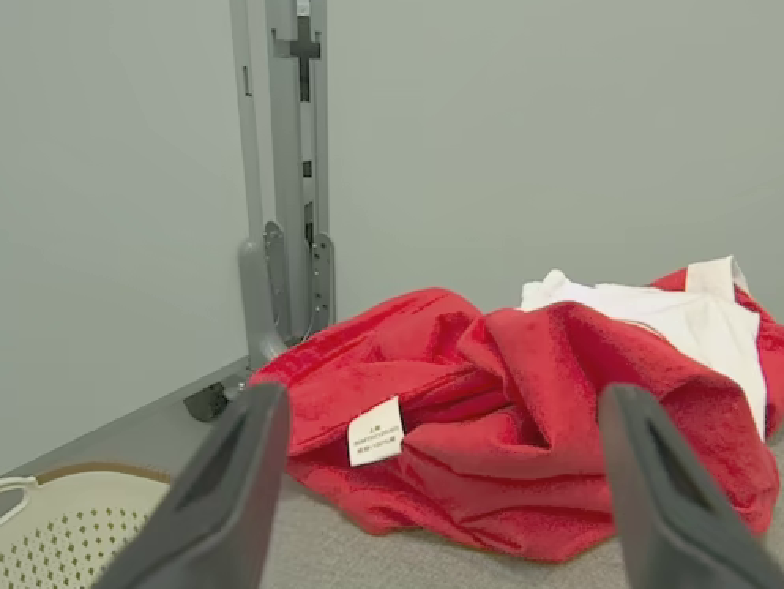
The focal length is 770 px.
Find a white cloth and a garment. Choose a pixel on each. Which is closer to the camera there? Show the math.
White cloth: pixel (699, 316), depth ≈ 40.2 cm
Garment: pixel (496, 375), depth ≈ 32.9 cm
Compare the depths: 32.9 < 40.2
Answer: garment
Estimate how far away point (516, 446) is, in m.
0.298
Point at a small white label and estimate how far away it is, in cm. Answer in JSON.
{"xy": [377, 427], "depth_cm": 35.5}
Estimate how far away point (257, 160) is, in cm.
102.4
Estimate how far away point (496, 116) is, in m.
0.917
